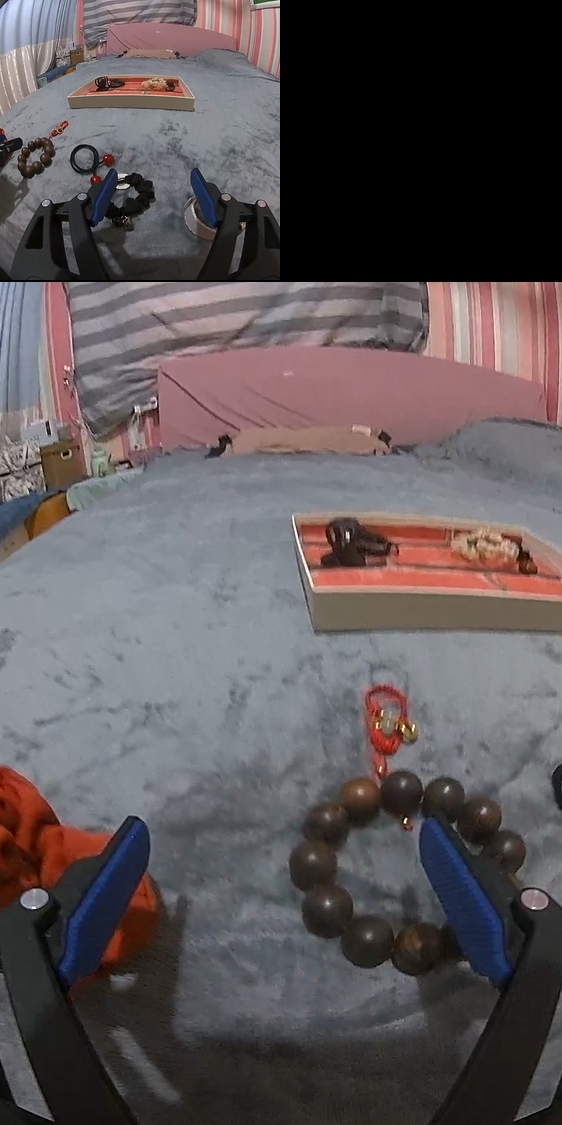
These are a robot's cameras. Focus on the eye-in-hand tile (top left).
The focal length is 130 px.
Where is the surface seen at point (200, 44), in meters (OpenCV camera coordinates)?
(0.829, -1.368, 1.389)

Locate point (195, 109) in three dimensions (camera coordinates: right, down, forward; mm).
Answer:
(140, -78, 312)

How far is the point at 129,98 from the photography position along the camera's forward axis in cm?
29.9

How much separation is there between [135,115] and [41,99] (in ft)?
1.523

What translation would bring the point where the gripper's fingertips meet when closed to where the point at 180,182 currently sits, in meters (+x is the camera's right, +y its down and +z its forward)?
(0.039, 0.022, 0.032)

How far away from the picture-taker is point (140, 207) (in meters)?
0.128

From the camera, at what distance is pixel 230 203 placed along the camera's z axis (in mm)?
60

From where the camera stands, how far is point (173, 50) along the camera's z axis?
1538mm

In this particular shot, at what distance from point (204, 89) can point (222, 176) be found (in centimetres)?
41.6

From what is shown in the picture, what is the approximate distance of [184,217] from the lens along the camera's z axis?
0.123 m

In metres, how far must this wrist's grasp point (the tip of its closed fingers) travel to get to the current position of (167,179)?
0.046

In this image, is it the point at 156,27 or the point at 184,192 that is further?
the point at 156,27

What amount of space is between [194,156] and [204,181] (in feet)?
0.361

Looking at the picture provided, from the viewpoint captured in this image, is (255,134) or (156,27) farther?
(156,27)

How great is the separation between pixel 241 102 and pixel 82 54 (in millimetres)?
2487

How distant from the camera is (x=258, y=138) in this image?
0.701 ft

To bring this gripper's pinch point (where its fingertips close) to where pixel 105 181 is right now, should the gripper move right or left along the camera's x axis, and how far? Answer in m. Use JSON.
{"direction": "left", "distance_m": 0.040}

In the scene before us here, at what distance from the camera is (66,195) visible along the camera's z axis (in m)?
0.142

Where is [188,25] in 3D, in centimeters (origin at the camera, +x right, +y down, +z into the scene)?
(65.4, -166.7, 130.7)

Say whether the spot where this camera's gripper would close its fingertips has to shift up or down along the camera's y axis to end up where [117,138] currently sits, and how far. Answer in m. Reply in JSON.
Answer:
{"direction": "up", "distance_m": 0.037}

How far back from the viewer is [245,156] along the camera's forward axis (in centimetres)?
18.2

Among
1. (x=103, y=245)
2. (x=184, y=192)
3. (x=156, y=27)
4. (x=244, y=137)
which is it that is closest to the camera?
(x=103, y=245)

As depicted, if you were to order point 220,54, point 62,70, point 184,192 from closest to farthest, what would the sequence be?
point 184,192
point 220,54
point 62,70

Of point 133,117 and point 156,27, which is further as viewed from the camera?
point 156,27

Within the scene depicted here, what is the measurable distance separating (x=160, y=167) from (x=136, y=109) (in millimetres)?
171

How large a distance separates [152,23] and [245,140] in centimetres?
206.8

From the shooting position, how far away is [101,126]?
25.6 centimetres
